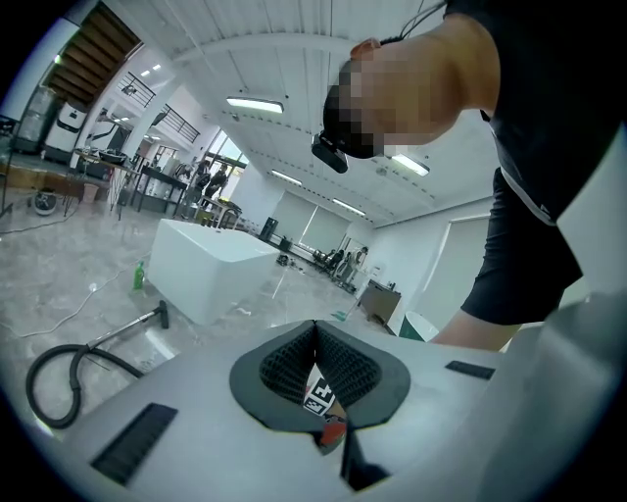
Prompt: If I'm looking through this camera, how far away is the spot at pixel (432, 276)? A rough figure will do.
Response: 2.33 metres.

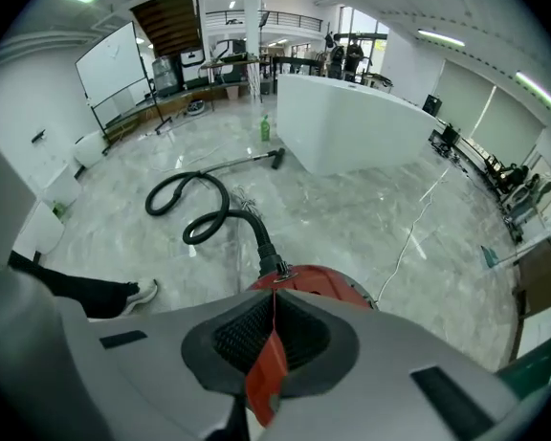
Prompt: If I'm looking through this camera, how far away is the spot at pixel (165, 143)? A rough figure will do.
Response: 1.33 metres.

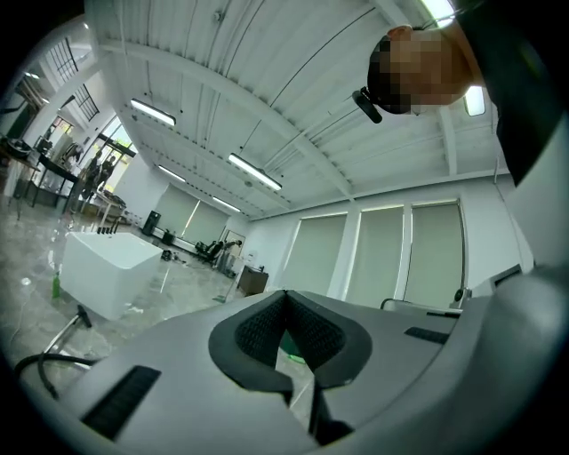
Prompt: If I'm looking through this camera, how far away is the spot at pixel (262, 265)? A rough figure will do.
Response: 4.09 metres.

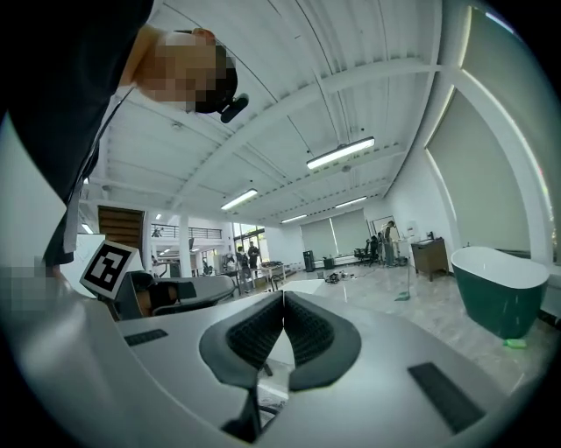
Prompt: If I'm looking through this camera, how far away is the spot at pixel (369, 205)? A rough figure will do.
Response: 4.59 metres.

